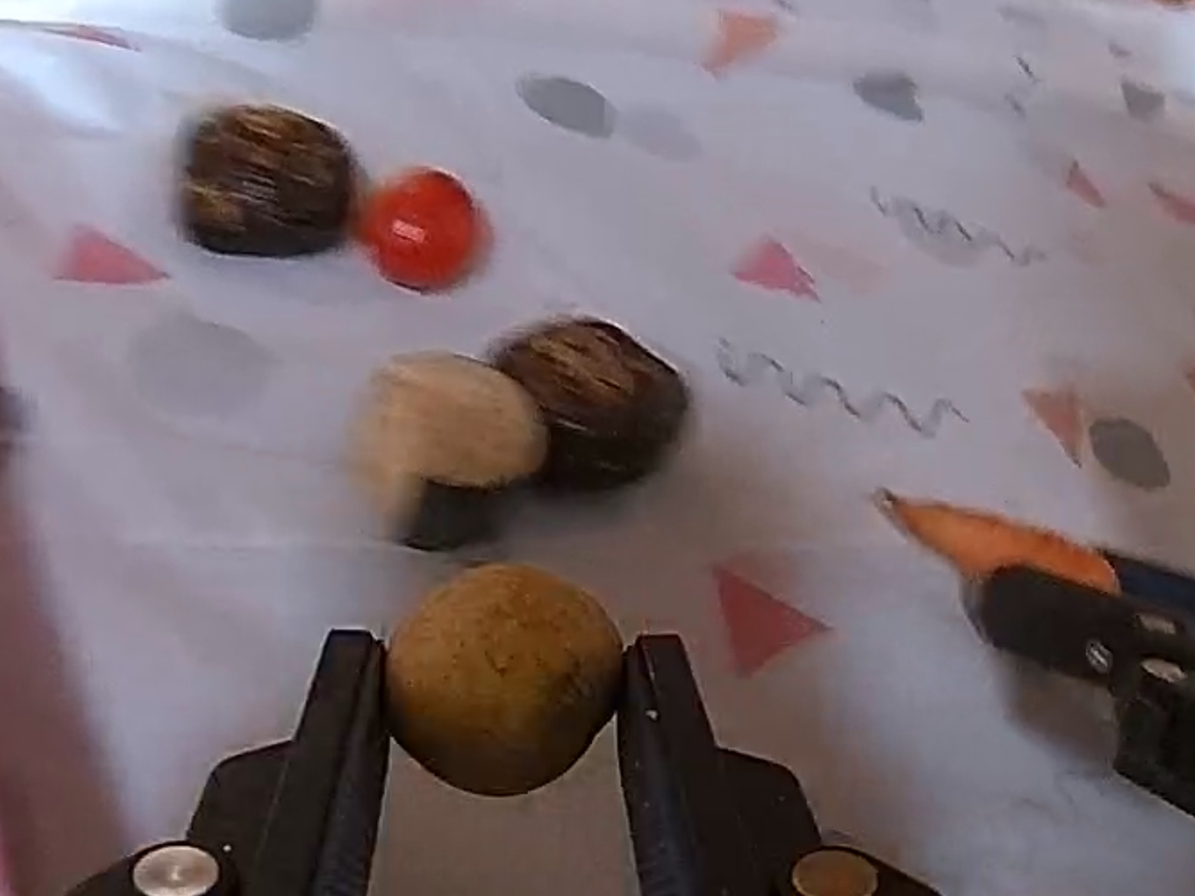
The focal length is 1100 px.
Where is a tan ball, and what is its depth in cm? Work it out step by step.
Position in the image: (505, 682)
Endpoints: (417, 764), (589, 592)
Apparent span = sqrt((589 - 417)^2 + (764 - 592)^2) = 243 px
Actual span ≈ 2.6 cm
Depth = focal length * actual span / apparent span = 1100 * 2.6 / 243 = 11.8 cm
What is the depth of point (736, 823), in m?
0.084
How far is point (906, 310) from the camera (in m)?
0.304
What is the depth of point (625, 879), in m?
0.167
